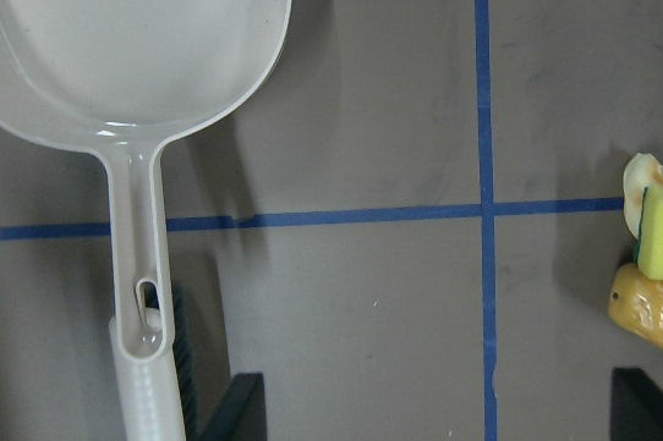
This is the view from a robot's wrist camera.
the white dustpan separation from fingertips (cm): 35
